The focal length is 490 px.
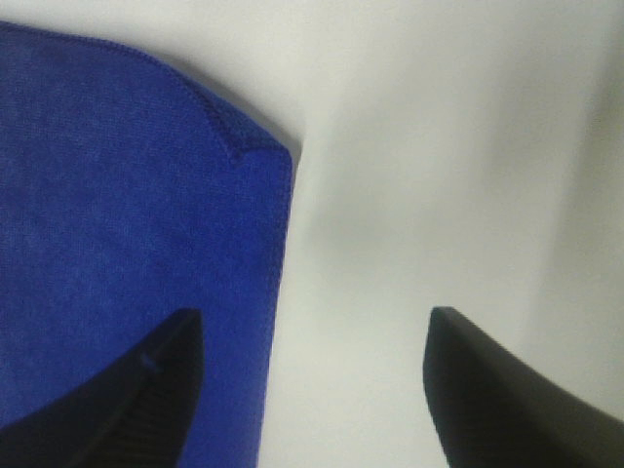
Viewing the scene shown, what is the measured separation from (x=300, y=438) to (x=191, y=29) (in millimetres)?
178

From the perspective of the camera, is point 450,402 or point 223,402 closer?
point 450,402

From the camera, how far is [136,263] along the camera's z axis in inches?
8.25

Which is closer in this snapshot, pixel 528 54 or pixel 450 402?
pixel 450 402

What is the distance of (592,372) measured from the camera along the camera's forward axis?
0.665 feet

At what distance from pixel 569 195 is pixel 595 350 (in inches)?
2.57

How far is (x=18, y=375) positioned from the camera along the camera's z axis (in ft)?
0.731

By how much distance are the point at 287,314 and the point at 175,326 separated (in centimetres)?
10.7

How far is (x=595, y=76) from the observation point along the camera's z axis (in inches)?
7.29

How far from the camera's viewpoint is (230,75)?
0.637 feet

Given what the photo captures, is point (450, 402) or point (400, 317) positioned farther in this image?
point (400, 317)

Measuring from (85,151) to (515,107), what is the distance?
17.3 cm

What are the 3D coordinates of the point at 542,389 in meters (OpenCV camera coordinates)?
(0.038, 0.029, 0.082)

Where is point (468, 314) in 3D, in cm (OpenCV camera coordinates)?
(6.5, 4.0, 20.3)

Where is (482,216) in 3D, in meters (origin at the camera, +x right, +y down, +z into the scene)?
(0.068, 0.000, 0.196)

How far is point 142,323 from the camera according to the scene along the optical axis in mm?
214

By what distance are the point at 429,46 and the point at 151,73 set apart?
0.109 m

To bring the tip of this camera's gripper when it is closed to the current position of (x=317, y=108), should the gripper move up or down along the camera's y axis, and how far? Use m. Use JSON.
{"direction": "up", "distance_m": 0.074}

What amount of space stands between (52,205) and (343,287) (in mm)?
128

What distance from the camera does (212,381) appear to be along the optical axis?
216 mm

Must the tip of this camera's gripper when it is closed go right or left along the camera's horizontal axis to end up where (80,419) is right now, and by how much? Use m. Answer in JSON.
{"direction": "left", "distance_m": 0.034}

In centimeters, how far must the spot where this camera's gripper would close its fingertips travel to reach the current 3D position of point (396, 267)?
8.9

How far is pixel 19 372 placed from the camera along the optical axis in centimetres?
22.3

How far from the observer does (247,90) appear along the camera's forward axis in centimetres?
19.5

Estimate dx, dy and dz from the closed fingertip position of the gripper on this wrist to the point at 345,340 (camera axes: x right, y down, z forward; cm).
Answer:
(1.4, 2.2, 8.8)
